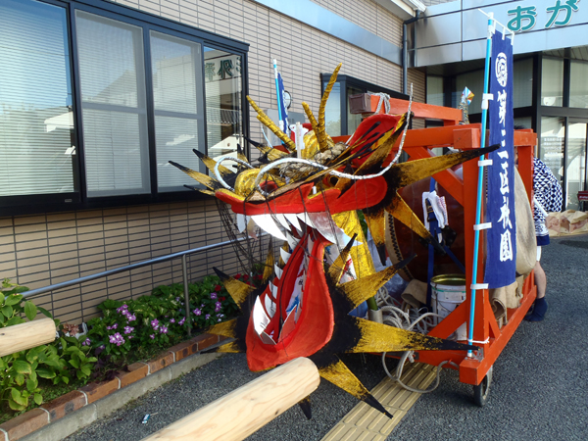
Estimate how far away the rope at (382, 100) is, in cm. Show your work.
Edges: (377, 92), (377, 113)
Actual span ≈ 13.6 cm
Apparent span = 113 − 92 = 21 px
Focal length ≈ 480 px
Distance = focal length × actual span / apparent span = 480 × 13.6 / 21 = 310.9 cm
